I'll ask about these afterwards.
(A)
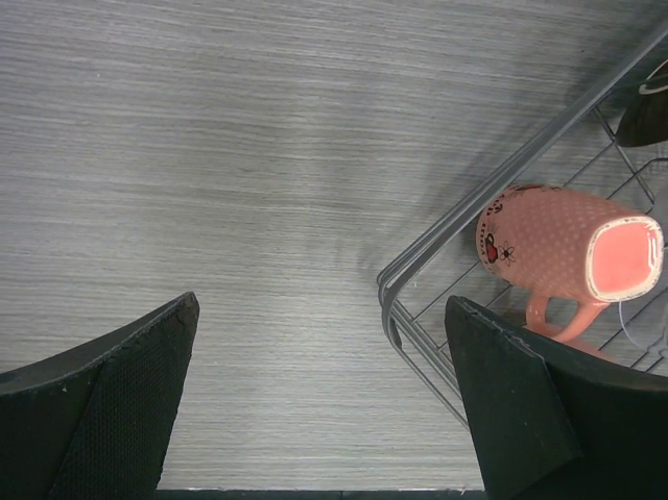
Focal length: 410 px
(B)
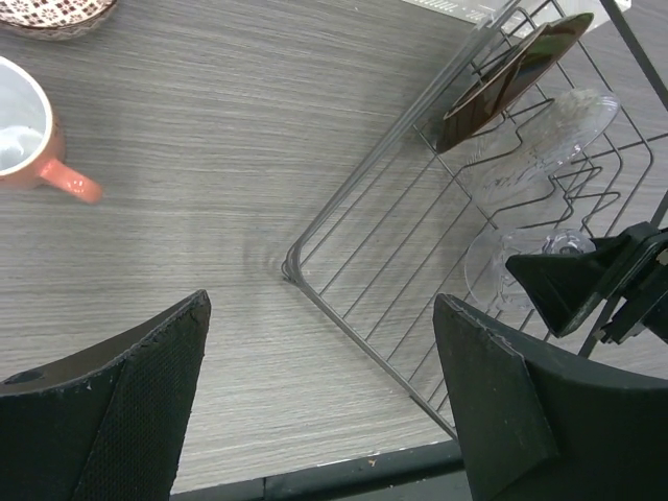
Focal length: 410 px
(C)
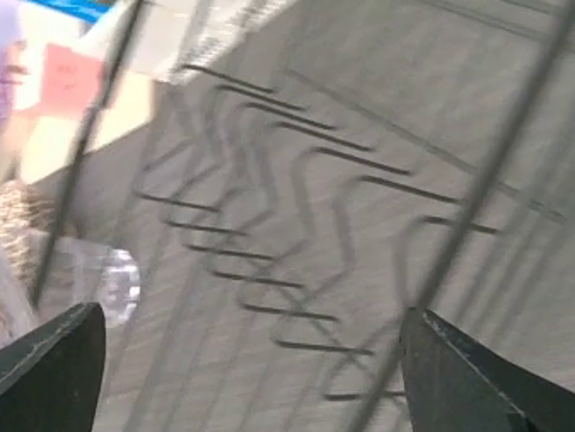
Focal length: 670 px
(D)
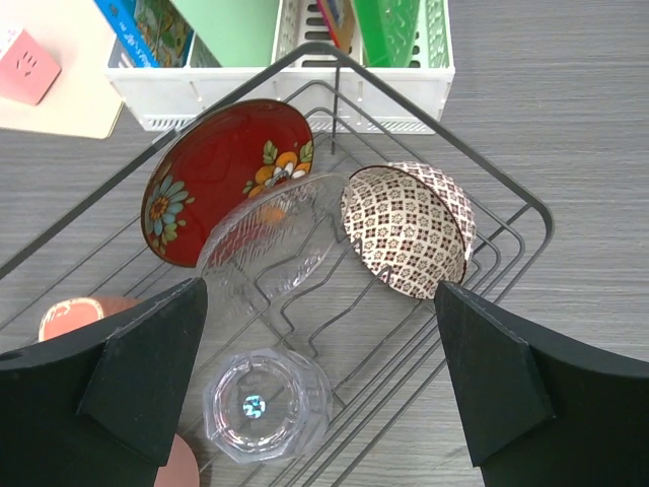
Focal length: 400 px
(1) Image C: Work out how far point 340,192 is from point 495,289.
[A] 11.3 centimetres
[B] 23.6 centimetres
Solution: A
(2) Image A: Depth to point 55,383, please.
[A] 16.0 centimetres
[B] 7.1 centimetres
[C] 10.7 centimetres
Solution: B
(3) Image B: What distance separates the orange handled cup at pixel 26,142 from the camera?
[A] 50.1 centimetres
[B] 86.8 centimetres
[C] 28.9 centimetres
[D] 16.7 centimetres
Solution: C
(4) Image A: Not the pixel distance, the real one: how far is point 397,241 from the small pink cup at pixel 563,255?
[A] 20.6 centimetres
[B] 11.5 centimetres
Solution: B
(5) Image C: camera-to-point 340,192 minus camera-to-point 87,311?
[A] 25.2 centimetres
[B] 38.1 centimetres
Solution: A
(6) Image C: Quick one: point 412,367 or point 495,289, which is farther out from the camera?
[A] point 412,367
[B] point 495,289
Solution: B
